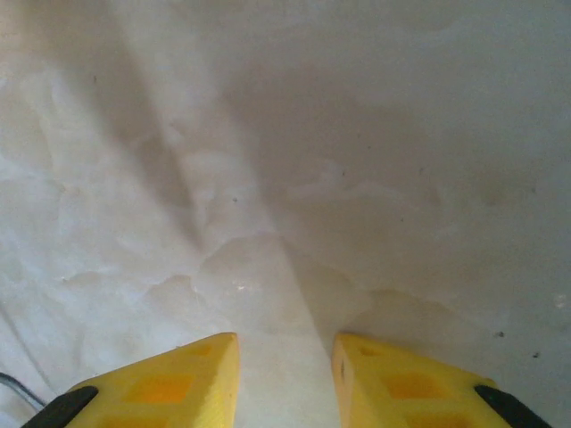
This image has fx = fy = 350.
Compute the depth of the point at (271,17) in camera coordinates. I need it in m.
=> 0.071
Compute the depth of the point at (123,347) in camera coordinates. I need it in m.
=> 0.126
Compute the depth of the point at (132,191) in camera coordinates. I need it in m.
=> 0.099
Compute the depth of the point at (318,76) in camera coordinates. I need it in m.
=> 0.071
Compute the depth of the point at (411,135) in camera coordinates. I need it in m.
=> 0.069
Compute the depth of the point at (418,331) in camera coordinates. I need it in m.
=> 0.083
